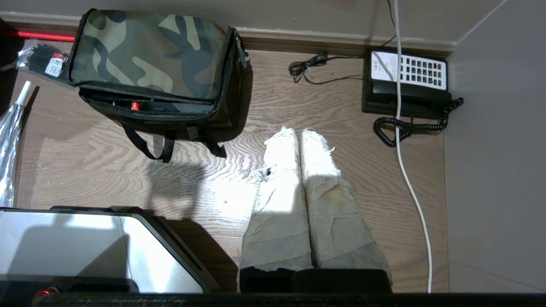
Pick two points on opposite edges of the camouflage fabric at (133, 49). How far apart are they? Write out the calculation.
Real span ≈ 30.3 cm
Edges: (78, 42), (223, 61)
Apparent span = sqrt((223 - 78)^2 + (61 - 42)^2) = 146 px
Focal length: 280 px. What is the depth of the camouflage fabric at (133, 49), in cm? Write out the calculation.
Depth = focal length * real span / apparent span = 280 * 30.3 / 146 = 58.1 cm
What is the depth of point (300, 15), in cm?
63.5
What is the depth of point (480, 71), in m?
0.598
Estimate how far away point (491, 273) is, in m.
0.536
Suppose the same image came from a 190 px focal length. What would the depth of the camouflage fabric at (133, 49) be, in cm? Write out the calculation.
Depth = focal length * real span / apparent span = 190 * 30.3 / 146 = 39.4 cm
